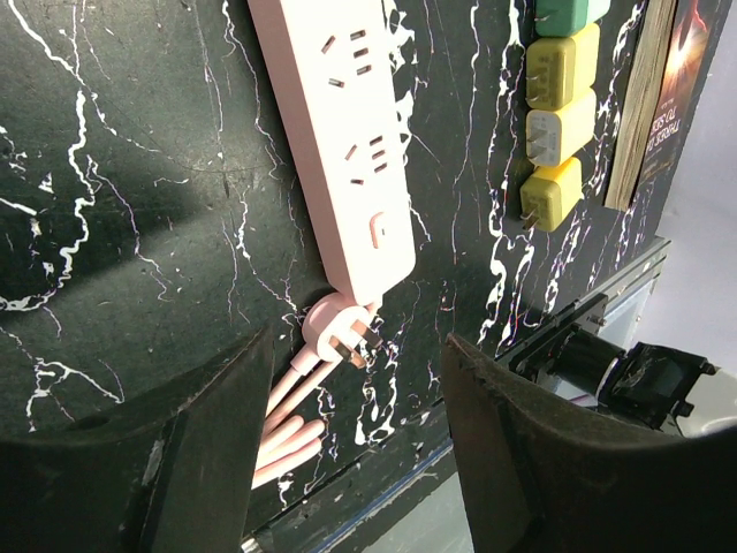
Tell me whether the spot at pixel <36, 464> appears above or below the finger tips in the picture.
below
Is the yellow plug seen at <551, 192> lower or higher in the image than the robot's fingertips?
higher
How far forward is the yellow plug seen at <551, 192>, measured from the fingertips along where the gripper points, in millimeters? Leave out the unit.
175
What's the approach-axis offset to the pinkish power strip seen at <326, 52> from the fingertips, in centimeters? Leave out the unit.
8.7
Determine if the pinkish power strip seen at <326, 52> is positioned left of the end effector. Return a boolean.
true
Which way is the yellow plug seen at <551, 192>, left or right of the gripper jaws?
right
